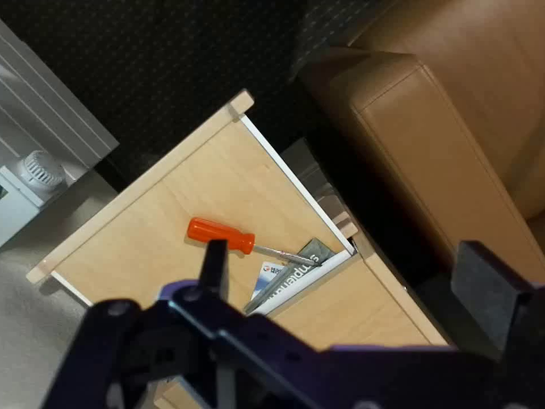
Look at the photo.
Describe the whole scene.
A tilted view looks down on an open pale wooden drawer holding a screwdriver with a red-orange handle, a dark grey packet and a small card. Brown leather-like seating is on the right, with a white radiator-like fixture on the left. Dark gripper parts fill the bottom of the view.
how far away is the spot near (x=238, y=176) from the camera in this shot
Approximately 533 millimeters.
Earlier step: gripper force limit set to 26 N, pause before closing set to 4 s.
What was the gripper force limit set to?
26 N
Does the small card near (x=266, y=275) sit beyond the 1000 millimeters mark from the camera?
No
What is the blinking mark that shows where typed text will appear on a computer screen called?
The cursor
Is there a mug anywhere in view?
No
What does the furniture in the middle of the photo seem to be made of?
Light-coloured wood
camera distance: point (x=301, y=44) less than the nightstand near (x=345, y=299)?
No
